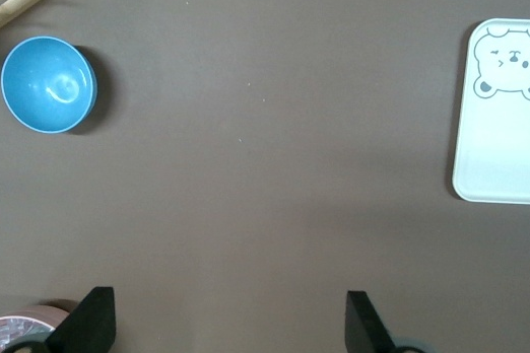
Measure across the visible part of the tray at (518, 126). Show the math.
Real span ≈ 27.1 cm
Edge pixels: (515, 19), (515, 203)
Span in the image = 203 − 19 = 184 px
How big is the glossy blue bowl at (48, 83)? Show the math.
Real span ≈ 13.5 cm
Edge pixels: (15, 116), (80, 52)
Span in the image = √((80 − 15)² + (116 − 52)²) = 91 px
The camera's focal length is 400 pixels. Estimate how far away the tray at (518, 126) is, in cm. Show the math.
Depth = focal length × real span ÷ span in the image = 400 × 27.1 ÷ 184 = 58.9 cm
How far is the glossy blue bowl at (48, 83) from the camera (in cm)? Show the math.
Depth = focal length × real span ÷ span in the image = 400 × 13.5 ÷ 91 = 59.3 cm
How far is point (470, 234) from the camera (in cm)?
61.2
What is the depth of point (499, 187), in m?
0.596
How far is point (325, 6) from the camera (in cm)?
57.2
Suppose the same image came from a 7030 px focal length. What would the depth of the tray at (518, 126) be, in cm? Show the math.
Depth = focal length × real span ÷ span in the image = 7030 × 27.1 ÷ 184 = 1035.4 cm
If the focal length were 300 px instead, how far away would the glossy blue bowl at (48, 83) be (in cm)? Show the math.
Depth = focal length × real span ÷ span in the image = 300 × 13.5 ÷ 91 = 44.5 cm
